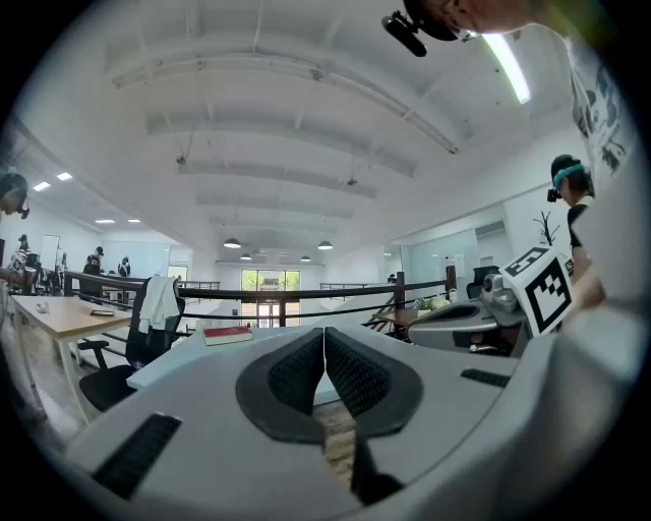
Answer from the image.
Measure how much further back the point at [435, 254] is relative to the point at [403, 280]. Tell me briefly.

About 0.76 m.

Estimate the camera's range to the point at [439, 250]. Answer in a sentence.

It's about 4.43 m away.

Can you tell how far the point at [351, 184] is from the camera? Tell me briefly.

Roughly 2.76 m.

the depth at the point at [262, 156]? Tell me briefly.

2.91 m, roughly.

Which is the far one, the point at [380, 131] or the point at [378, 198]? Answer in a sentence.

It's the point at [378, 198].

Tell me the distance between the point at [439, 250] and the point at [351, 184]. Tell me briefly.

Close to 3.94 m.

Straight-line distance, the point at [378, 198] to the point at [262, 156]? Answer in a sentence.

That's roughly 3.57 m.

